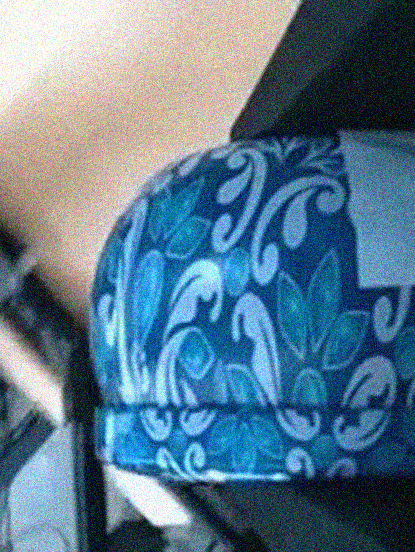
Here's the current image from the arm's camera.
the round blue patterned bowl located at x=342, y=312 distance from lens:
8.4 cm
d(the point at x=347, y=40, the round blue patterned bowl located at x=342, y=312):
2.4 cm
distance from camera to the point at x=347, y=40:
7.9 cm
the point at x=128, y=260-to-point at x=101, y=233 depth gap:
46.5 cm
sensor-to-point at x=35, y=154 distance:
54.6 cm
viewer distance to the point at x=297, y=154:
9.3 cm
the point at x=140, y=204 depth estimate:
10.2 cm
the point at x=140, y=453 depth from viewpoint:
9.3 cm
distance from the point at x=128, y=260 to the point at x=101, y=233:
47.0 cm
